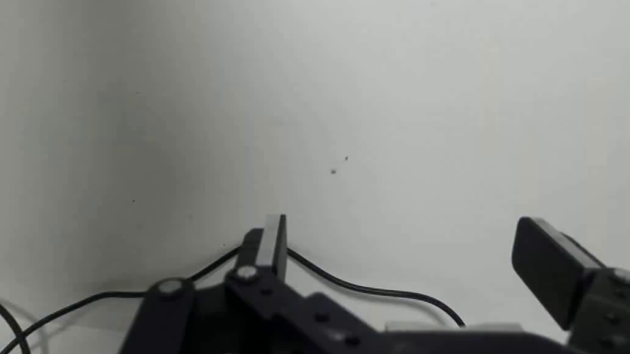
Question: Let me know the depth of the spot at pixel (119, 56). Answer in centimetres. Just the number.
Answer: 36.6

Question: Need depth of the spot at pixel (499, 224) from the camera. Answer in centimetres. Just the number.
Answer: 42.4

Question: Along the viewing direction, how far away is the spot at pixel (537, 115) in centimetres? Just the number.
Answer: 37.1

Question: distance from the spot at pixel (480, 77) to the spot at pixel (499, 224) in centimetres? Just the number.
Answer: 15.5

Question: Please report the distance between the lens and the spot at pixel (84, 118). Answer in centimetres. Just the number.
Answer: 39.3

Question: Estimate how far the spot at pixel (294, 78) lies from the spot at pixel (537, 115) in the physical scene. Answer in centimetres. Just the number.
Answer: 21.8

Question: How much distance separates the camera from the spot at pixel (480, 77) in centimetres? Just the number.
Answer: 36.0

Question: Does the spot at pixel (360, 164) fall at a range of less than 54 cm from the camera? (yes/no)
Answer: Yes

